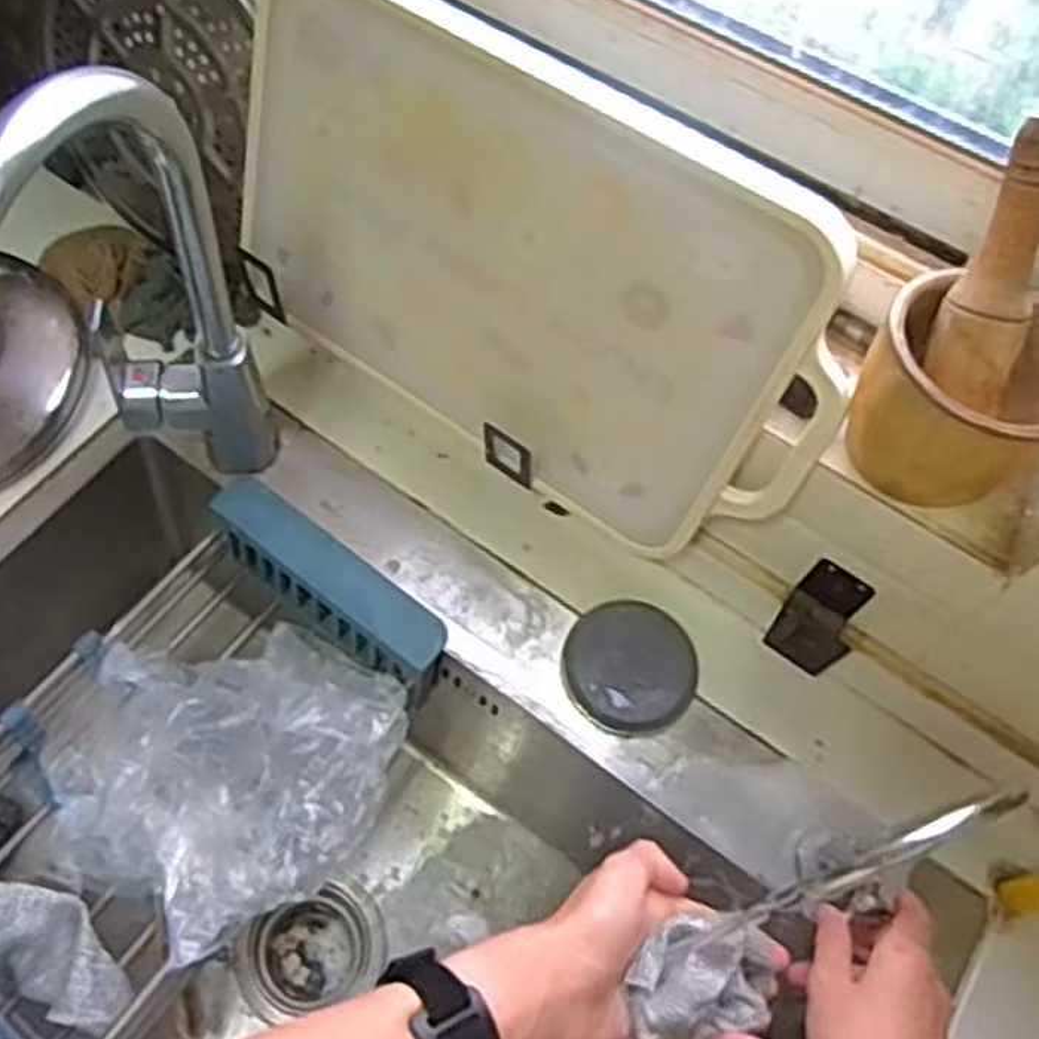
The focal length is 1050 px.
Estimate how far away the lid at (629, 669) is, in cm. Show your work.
Endpoints: (560, 669), (699, 669)
Actual span ≈ 9.1 cm
Apparent span = 699 − 560 = 139 px
Depth = focal length × actual span ÷ apparent span = 1050 × 9.1 ÷ 139 = 68.7 cm
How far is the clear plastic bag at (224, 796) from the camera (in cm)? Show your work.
Endpoints: (41, 753), (399, 753)
Actual span ≈ 23.4 cm
Apparent span = 399 − 41 = 358 px
Depth = focal length × actual span ÷ apparent span = 1050 × 23.4 ÷ 358 = 68.6 cm
